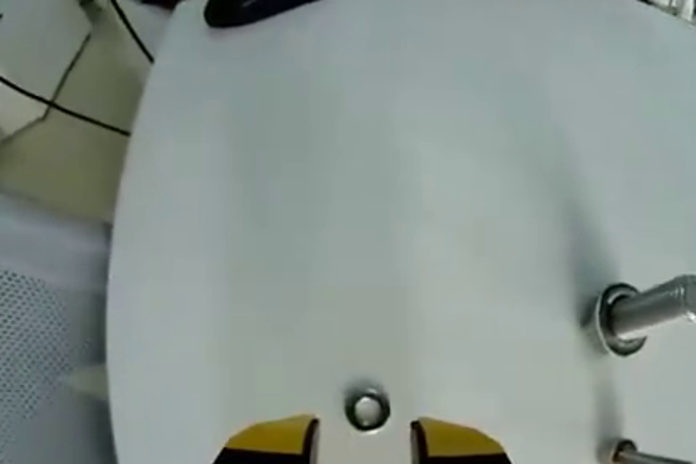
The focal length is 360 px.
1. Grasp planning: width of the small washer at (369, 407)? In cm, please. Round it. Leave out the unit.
2
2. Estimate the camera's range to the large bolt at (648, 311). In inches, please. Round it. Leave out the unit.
4
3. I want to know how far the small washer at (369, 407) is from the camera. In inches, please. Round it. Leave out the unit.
6
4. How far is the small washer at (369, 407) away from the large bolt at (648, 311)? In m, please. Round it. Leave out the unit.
0.12
